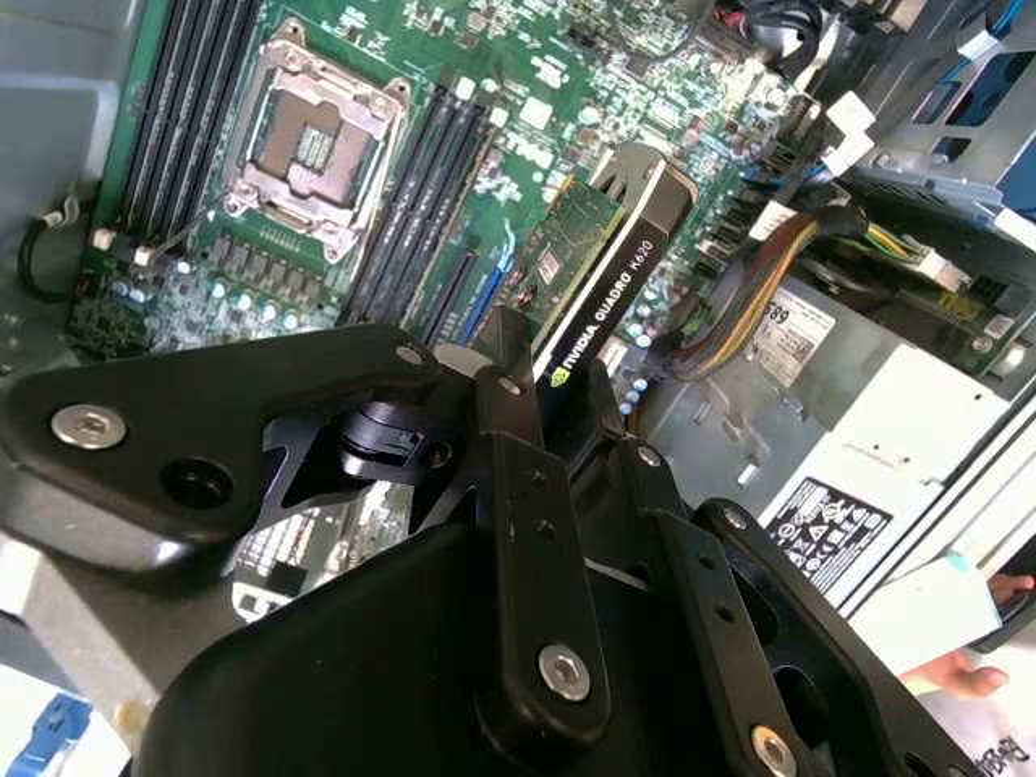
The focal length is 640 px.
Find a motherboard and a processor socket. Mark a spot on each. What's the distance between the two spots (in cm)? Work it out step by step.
Motherboard: pixel (329, 162), depth ≈ 33.1 cm
Processor socket: pixel (318, 133), depth ≈ 32.6 cm
Gap across the image ≈ 1.4 cm
Depth gap = 33.1 − 32.6 = 0.5 cm
Straight-line distance = √(gap across the image² + depth gap²) = √(1.4² + 0.5²) = 1.5 cm
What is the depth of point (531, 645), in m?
0.066
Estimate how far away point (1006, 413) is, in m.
0.264
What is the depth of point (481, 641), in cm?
6.9
